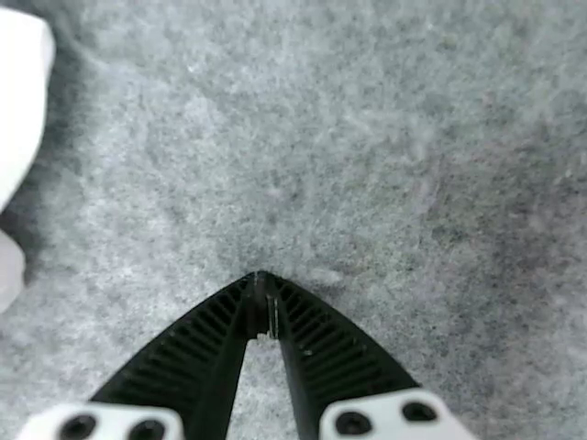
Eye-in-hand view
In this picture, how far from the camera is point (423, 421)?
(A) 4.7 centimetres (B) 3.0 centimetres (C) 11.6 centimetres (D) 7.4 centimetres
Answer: D
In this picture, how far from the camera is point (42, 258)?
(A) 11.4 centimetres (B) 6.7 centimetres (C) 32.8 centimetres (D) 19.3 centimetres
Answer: A
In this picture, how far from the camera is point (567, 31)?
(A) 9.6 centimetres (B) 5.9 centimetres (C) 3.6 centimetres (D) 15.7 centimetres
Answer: A
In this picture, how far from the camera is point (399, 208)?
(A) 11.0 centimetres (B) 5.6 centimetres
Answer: A
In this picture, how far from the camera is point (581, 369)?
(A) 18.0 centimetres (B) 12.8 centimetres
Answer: B
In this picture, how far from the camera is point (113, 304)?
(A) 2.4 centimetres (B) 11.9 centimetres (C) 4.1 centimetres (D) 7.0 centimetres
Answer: B
